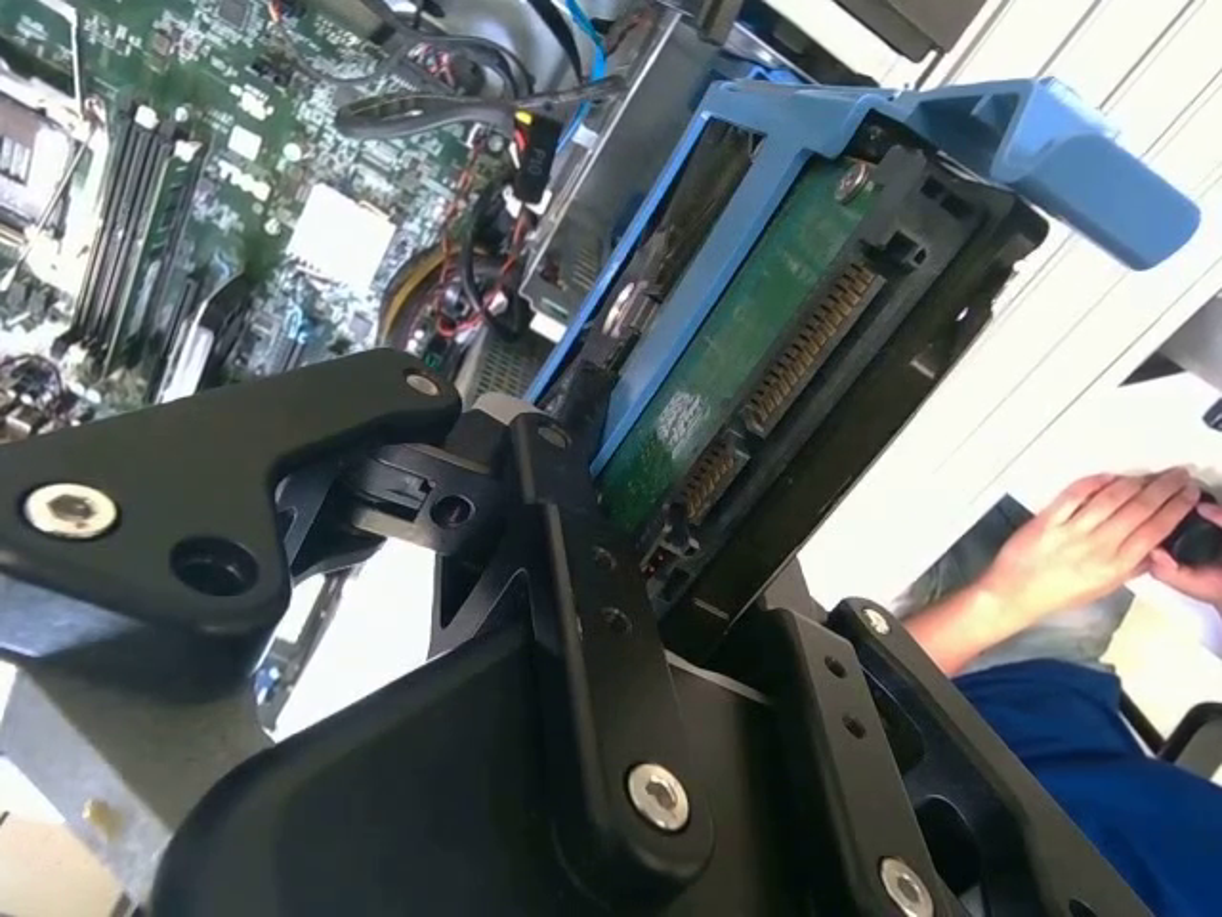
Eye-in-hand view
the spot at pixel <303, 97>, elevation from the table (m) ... 0.000
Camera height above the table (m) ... 0.409
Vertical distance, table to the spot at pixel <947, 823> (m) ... 0.352
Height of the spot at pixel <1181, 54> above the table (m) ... 0.000
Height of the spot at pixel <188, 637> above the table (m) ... 0.362
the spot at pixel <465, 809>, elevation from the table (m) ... 0.370
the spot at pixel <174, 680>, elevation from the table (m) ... 0.361
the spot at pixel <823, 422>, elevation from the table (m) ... 0.322
